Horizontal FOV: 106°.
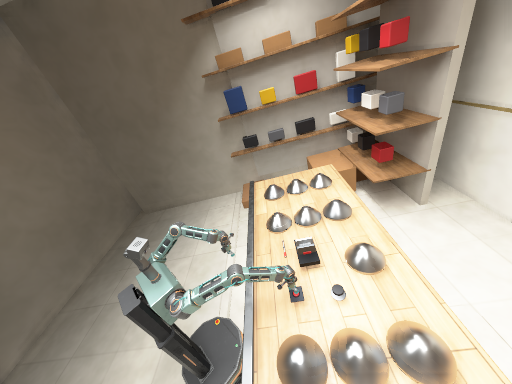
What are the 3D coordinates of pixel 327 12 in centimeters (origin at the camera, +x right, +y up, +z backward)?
(102.3, 256.8, -278.3)

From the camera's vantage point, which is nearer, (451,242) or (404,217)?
(451,242)

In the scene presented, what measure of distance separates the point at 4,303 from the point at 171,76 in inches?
150.20

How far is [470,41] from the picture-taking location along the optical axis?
2.19m

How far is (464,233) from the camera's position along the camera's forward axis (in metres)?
2.25

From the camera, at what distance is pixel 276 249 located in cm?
166.8

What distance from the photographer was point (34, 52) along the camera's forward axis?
10.023 ft

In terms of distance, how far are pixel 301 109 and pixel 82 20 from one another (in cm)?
357.1

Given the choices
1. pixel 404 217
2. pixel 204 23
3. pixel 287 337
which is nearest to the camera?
pixel 287 337

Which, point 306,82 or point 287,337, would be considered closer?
point 287,337

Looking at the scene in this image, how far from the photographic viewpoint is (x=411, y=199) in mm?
2886

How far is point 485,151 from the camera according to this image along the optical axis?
7.560ft

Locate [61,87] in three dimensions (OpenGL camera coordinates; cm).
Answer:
(-331.3, 178.0, -331.4)

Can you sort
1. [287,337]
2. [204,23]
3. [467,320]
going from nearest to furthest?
[287,337] → [467,320] → [204,23]

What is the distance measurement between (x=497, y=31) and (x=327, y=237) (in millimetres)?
2694

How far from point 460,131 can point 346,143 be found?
5.115 ft

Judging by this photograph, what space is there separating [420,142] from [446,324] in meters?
2.27

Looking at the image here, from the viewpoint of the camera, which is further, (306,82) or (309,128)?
(309,128)

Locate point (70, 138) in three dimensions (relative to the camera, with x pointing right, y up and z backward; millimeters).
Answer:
(-3510, 1012, -3681)

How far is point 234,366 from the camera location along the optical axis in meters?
1.59

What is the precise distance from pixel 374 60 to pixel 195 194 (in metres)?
3.93

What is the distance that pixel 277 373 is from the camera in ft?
3.29

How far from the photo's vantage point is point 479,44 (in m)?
2.11
